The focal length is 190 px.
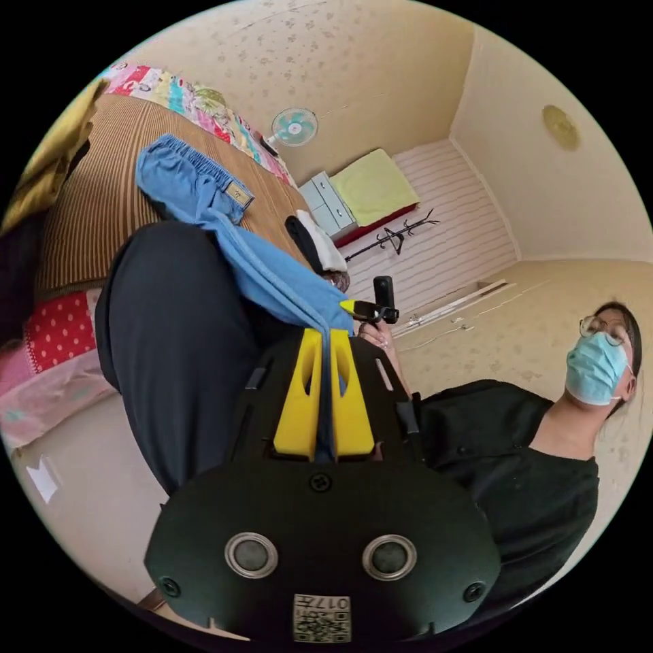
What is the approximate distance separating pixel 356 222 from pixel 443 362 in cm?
261.0

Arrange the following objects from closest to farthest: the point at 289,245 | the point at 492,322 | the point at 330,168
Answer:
the point at 289,245 → the point at 492,322 → the point at 330,168

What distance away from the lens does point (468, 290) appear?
10.180 ft

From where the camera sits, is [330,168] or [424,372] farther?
[330,168]

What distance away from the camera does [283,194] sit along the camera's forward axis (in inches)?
50.49

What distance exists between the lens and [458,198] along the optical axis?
2.651 m

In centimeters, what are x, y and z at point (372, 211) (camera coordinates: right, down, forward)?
(71.2, -208.4, 285.1)

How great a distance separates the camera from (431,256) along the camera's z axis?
3.151 metres

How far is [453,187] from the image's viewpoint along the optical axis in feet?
8.547

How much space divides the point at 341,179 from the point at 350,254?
4.738 feet

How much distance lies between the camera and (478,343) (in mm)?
1357

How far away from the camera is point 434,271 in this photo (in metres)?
3.226

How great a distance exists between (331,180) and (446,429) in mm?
3887

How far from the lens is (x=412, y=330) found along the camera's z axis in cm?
261.6

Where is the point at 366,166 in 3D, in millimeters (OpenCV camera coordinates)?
(639, -2959, 2583)

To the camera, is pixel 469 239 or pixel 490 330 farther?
pixel 469 239

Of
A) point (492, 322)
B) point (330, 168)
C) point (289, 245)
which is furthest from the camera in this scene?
point (330, 168)

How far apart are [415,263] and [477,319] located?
1926mm

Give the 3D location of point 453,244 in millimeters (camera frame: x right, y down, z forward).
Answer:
(2321, -1688, 2962)

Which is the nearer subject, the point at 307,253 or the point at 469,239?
the point at 307,253

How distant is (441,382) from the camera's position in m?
1.260

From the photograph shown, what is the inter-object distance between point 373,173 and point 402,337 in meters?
2.850

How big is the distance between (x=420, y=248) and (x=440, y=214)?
0.824 meters
